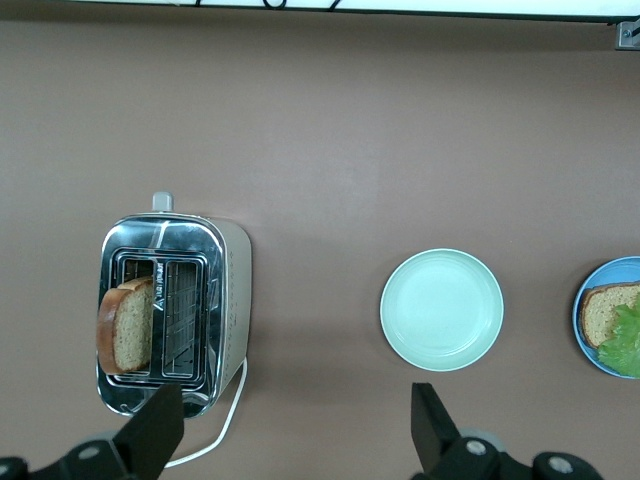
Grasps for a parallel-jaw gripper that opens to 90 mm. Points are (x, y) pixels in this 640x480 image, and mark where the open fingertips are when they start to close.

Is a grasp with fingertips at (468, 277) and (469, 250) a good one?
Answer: No

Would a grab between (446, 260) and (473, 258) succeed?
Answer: No

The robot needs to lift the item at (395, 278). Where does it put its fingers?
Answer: [[461, 275], [476, 252]]

